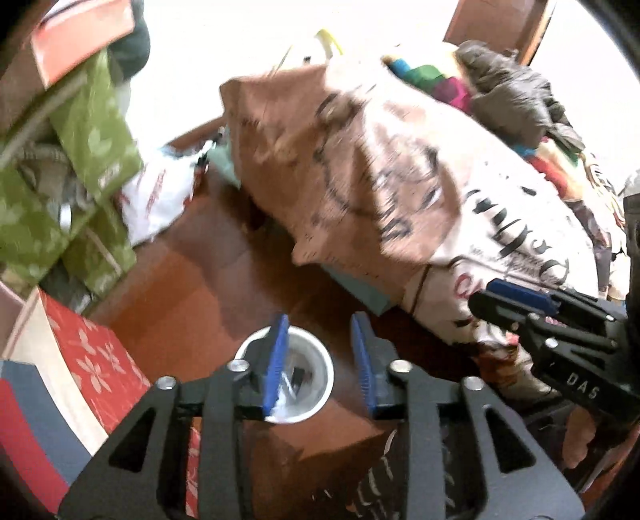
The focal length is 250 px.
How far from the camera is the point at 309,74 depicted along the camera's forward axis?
0.306 metres

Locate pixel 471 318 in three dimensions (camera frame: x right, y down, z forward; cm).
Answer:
(22.0, 8.8, 30.1)

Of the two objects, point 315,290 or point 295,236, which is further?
point 315,290

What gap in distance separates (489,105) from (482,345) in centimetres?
56.7

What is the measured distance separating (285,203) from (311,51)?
1.170m

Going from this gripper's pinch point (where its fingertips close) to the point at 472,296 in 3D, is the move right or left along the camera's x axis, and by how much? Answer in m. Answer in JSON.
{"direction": "right", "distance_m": 0.098}

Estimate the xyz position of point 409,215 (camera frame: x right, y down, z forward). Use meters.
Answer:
(0.123, -0.060, 0.323)

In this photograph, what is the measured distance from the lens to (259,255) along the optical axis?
717 mm

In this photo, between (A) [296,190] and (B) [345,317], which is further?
(B) [345,317]

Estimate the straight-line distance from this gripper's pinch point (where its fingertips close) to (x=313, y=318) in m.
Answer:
0.538

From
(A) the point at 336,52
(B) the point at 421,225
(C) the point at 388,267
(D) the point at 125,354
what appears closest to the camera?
(B) the point at 421,225

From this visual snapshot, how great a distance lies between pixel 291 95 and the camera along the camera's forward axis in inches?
12.97

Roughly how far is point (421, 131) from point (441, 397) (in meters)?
0.404

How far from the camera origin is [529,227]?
0.285 m

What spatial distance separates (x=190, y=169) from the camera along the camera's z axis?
2.252 feet

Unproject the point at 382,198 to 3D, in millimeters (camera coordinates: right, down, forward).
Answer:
(80, -77, 308)

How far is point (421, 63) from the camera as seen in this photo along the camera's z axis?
58.1cm

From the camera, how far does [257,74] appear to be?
0.328m

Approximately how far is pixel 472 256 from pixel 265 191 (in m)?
0.374

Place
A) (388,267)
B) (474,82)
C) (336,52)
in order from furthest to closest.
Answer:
(336,52) → (474,82) → (388,267)

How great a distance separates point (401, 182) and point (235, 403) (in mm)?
315

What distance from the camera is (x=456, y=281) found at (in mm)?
298

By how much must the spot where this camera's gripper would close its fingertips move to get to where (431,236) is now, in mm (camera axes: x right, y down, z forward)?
(152, -65, 183)

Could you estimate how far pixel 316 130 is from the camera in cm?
32.2

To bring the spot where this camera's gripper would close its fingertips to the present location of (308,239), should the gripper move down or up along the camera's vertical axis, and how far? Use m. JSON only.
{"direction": "up", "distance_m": 0.061}

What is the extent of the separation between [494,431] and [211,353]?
2.097ft
